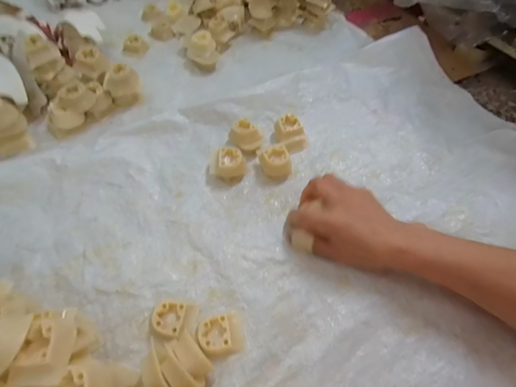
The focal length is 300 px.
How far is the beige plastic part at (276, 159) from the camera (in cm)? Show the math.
Endpoints: (270, 145), (282, 178)
True span ≈ 4.5 cm
Span in pixels = √((282 - 270)² + (178 - 145)²) = 35 px
Distance from the camera = focal length × true span / span in pixels = 300 × 4.5 / 35 = 38.6 cm
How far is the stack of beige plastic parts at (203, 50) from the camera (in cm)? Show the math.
Endpoints: (203, 29), (203, 69)
True span ≈ 6.9 cm
Span in pixels = 69 - 29 = 40 px
Distance from the camera = focal length × true span / span in pixels = 300 × 6.9 / 40 = 51.8 cm
